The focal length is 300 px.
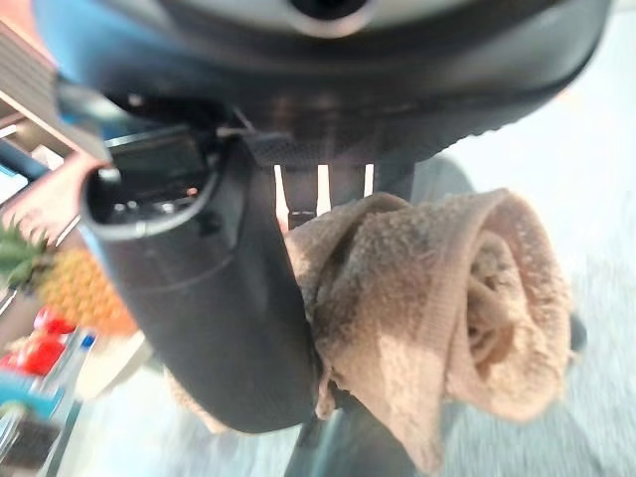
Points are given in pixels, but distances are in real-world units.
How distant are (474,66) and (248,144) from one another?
42mm

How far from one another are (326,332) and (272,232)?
2.9 cm

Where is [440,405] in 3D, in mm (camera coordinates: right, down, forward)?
(28, 36, 68)

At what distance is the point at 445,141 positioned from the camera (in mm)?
64

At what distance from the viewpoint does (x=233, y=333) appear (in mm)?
65

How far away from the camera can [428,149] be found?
6.7 cm

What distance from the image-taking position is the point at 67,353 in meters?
0.555

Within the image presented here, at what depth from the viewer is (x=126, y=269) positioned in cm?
5.3

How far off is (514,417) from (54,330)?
73.1 cm

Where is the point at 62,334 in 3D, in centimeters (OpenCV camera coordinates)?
(-47.9, 16.1, 57.0)

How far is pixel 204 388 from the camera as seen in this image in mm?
71

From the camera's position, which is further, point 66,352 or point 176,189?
point 66,352

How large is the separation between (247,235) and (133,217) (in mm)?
19

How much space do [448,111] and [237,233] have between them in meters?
0.044

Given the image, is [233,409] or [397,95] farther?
[233,409]

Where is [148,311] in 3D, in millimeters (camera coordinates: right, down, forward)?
(-32, 12, 59)

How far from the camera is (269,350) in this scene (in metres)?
0.070

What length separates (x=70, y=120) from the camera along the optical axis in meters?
0.049

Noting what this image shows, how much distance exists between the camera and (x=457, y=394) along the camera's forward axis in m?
0.068

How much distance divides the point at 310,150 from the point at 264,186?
13mm

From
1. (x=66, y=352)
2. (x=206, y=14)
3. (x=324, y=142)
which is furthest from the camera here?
(x=66, y=352)

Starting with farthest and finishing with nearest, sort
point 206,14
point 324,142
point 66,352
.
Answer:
point 66,352 > point 324,142 > point 206,14
